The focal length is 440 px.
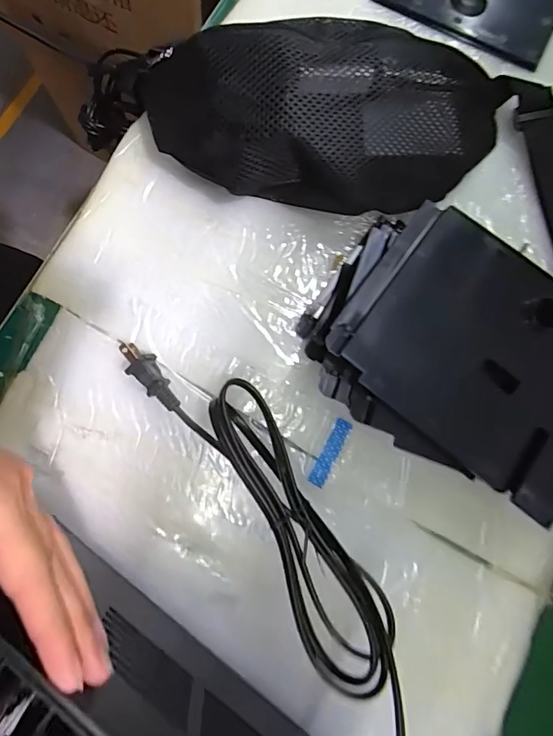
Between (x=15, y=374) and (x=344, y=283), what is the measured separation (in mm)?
257

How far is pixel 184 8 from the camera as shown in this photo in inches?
15.80

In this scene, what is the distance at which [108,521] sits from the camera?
0.326 metres

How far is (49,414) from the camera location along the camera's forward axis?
0.324 meters

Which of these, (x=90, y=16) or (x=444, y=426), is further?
(x=90, y=16)

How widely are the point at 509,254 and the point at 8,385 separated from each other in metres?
0.357

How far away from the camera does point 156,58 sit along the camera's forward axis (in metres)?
0.297

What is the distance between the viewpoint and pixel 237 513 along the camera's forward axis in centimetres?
33.8

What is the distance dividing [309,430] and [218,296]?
120 mm

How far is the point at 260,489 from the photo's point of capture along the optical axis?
0.972 ft

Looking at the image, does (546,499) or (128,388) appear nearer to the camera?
(546,499)

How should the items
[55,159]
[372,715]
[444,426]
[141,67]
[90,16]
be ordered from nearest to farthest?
1. [444,426]
2. [141,67]
3. [372,715]
4. [90,16]
5. [55,159]

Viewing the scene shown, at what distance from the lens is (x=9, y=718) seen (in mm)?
255

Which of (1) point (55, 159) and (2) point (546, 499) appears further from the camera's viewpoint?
(1) point (55, 159)

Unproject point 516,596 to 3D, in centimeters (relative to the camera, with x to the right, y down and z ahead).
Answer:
(15.8, 14.6, 35.3)

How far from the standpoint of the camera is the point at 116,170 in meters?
0.329

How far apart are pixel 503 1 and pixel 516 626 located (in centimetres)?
49.8

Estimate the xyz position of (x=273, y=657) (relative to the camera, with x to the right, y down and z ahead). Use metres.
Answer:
(-0.005, 0.179, 0.328)

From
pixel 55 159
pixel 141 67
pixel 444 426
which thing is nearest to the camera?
pixel 444 426

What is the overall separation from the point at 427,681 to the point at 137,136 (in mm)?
440

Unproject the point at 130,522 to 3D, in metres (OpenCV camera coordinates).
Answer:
(-0.105, 0.103, 0.329)

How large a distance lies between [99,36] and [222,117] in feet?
1.312

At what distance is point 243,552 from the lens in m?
0.337
